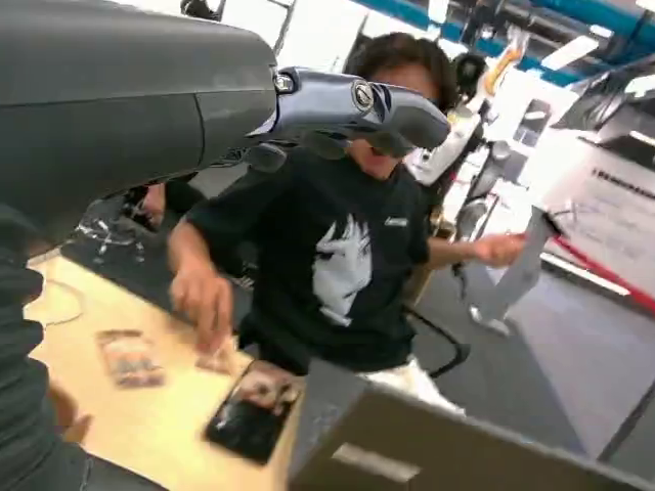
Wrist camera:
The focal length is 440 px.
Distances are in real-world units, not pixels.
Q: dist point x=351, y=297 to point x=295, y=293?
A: 4.1 inches
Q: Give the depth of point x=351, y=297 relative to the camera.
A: 32.0 inches
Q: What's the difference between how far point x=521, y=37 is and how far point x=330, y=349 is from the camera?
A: 34.7 inches
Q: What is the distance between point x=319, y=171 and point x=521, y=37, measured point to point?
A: 55.9 inches
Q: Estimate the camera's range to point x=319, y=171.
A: 29.8 inches
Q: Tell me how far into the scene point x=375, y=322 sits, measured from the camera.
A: 33.5 inches
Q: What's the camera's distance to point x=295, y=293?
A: 31.9 inches
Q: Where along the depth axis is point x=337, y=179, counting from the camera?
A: 30.1 inches
